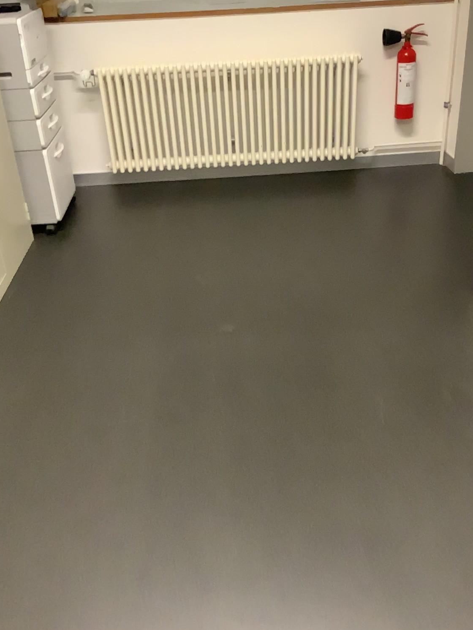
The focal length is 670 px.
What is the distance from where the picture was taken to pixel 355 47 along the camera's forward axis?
151 inches

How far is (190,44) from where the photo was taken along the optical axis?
3.80 m

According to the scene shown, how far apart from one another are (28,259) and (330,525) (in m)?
2.08

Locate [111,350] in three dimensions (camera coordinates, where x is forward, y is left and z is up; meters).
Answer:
(2.54, 0.46, -0.13)

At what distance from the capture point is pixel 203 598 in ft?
5.33

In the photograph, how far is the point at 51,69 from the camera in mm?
3604

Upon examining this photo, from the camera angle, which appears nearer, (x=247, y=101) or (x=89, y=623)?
(x=89, y=623)

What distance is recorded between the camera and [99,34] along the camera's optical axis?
377 cm

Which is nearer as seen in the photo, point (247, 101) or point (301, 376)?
point (301, 376)

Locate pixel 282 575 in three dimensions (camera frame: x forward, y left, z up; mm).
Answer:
(1659, -112, -629)

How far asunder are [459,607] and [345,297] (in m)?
1.44

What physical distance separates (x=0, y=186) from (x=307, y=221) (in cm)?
150

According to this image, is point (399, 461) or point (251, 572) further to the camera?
point (399, 461)

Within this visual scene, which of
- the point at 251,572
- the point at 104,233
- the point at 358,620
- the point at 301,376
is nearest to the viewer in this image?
the point at 358,620

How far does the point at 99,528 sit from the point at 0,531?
0.26 meters

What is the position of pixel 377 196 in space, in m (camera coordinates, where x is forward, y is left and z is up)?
(3.76, -0.80, 0.67)

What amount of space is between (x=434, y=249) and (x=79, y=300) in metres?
1.64

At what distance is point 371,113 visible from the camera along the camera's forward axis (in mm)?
4036

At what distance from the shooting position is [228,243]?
3.31m

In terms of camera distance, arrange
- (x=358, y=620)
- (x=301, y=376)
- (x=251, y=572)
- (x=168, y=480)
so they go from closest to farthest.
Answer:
(x=358, y=620), (x=251, y=572), (x=168, y=480), (x=301, y=376)

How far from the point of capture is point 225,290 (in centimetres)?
290

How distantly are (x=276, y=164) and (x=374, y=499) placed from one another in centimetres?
268

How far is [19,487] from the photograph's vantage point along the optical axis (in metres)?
1.97
